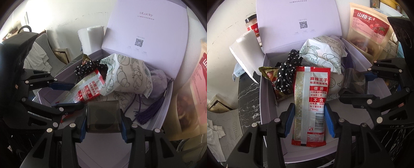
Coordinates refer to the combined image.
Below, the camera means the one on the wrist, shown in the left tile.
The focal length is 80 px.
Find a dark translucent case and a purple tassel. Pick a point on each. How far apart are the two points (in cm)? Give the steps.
Dark translucent case: at (103, 116), depth ≈ 9.4 cm
Purple tassel: at (146, 114), depth ≈ 14.5 cm
Gap across the image ≈ 9.3 cm
Depth gap = 14.5 - 9.4 = 5.1 cm
Distance = sqrt(gap across the image^2 + depth gap^2) = sqrt(9.3^2 + 5.1^2) = 10.6 cm
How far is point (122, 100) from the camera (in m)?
0.134
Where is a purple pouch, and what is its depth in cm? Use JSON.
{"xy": [159, 83], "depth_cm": 12.9}
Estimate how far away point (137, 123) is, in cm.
13.9
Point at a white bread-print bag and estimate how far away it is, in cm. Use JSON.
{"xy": [129, 79], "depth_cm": 10.6}
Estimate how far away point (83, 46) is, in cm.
23.9
